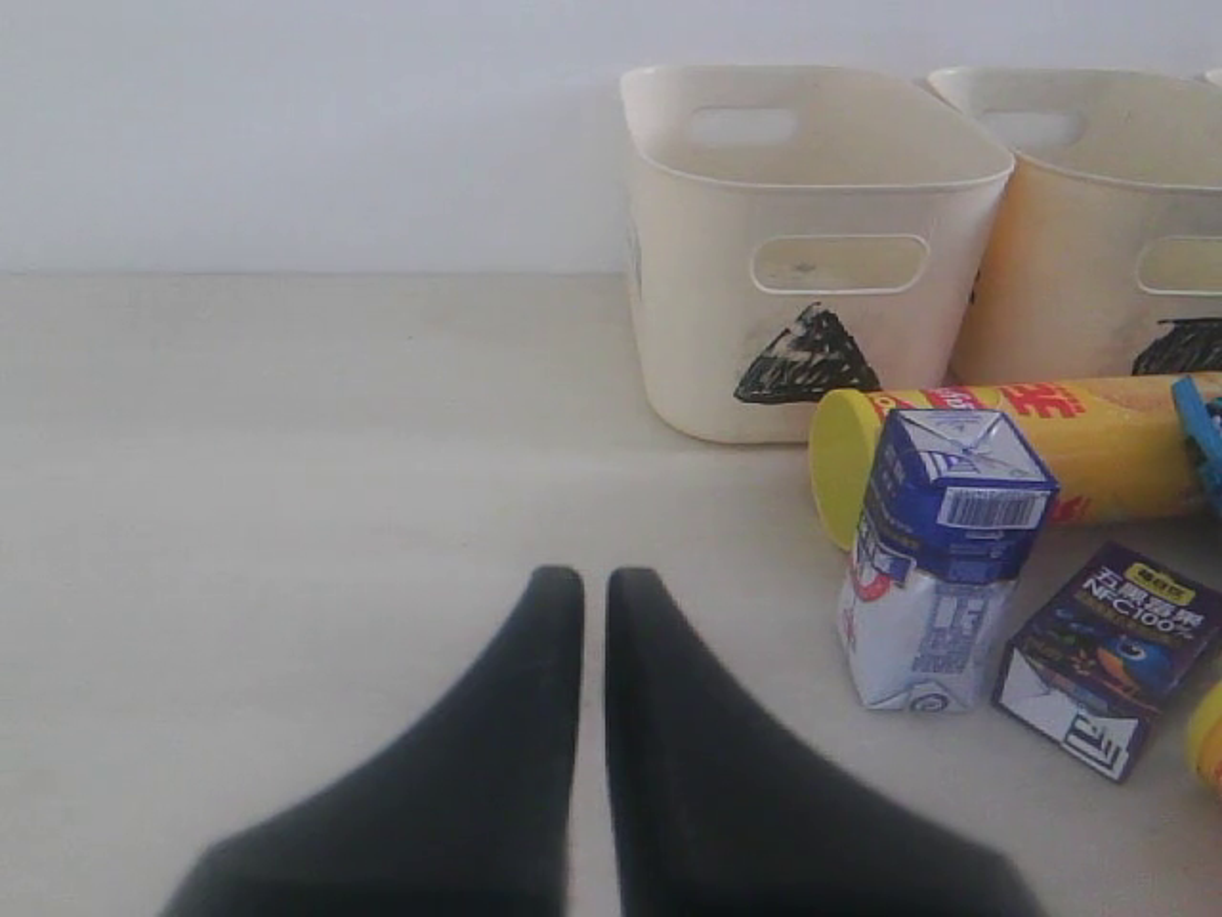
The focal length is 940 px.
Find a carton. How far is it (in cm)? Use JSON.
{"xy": [936, 556], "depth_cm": 30.9}
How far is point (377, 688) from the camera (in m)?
0.363
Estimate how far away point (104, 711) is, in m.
0.352
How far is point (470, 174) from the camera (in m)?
0.652
